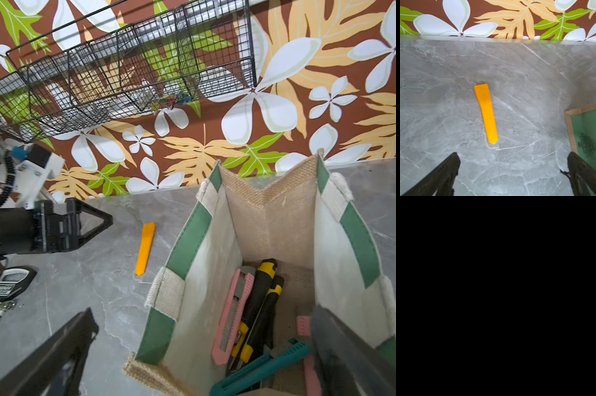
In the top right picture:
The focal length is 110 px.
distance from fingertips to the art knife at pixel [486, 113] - 17.9 cm.
